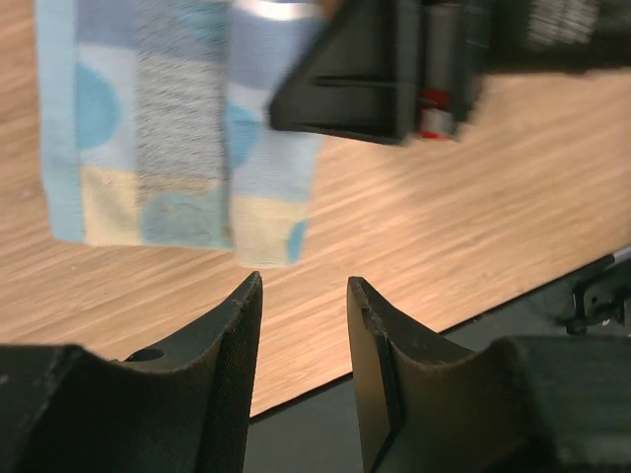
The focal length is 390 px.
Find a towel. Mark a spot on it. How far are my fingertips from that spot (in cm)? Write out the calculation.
Where the fingertips would meet: at (307, 286), depth ≈ 14.9 cm
Towel: at (163, 155), depth ≈ 21.2 cm
Forward = object depth − fingertip depth = 21.2 − 14.9 = 6.3 cm
Right of the fingertips ≈ -8.1 cm
Down from the fingertips ≈ -6.4 cm
Distance = √(forward² + right² + down²) = √(6.3² + (-8.1)² + (-6.4)²) = 12.1 cm
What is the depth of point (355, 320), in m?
0.118
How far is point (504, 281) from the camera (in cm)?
30.8
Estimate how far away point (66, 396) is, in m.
0.033
